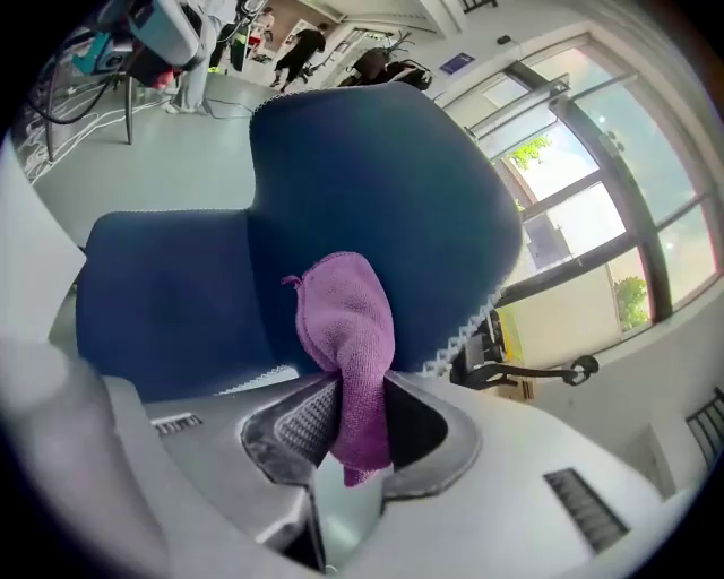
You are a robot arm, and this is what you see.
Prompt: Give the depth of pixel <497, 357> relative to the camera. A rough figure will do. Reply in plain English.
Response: The camera is 133 cm from pixel <497, 357>.

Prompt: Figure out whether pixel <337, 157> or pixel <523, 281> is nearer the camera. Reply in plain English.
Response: Pixel <337, 157> sits closer.

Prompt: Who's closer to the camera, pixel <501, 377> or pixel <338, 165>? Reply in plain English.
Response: I'd say pixel <338, 165>.

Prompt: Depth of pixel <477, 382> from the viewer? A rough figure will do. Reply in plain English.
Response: It's 78 cm away.

